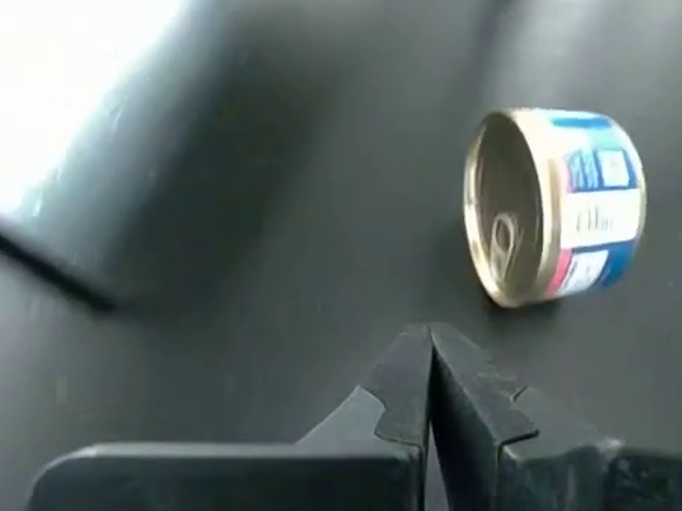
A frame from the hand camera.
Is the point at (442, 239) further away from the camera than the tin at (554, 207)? Yes.
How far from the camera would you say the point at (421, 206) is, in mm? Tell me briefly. It's roughly 264 mm from the lens.
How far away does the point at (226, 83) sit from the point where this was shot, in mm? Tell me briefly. Looks like 307 mm.
